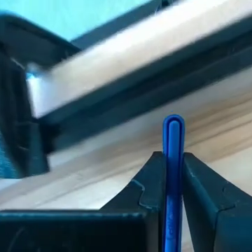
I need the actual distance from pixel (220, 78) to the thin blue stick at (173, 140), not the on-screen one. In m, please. Approximately 0.039m.
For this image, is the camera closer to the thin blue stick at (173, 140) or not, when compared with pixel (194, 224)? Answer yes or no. No.
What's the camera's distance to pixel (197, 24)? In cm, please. Approximately 9.6cm.
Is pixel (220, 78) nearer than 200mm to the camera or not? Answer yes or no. Yes.
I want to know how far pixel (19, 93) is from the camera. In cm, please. Approximately 10.8cm.
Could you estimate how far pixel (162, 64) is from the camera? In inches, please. Approximately 3.8in.
